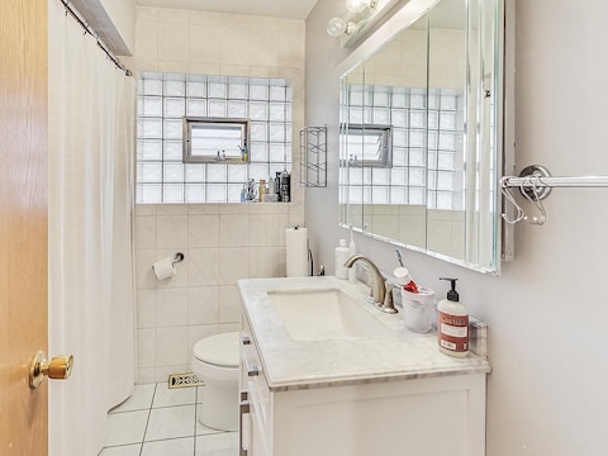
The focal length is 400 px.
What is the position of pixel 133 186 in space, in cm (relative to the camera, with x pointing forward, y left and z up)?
(242, 108, 26)

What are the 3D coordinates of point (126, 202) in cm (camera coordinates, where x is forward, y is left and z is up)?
(227, 106, 15)

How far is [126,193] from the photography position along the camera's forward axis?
227cm

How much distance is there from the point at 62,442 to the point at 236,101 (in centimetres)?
218

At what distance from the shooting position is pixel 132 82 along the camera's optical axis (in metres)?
2.30

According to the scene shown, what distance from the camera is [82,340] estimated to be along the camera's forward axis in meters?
1.59

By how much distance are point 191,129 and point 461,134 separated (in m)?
2.00

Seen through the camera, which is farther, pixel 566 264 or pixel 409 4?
pixel 409 4

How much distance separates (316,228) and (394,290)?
3.60ft

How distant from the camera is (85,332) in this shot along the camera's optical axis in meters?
1.61

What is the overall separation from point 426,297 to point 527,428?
0.38m

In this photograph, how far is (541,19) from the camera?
2.92ft

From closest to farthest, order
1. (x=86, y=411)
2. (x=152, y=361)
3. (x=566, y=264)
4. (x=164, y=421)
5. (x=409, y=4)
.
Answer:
(x=566, y=264) < (x=409, y=4) < (x=86, y=411) < (x=164, y=421) < (x=152, y=361)

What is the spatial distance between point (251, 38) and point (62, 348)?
212 centimetres

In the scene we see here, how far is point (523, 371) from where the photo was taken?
3.02 feet

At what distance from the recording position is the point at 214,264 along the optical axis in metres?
2.60

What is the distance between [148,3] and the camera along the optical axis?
7.64ft

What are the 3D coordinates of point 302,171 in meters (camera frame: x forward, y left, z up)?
(2.67, 0.02, 0.37)

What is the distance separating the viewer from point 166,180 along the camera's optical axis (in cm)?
263

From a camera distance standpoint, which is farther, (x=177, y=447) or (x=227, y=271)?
(x=227, y=271)

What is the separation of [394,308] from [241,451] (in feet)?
2.50

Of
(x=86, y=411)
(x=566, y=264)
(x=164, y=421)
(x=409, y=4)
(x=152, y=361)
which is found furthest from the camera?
(x=152, y=361)
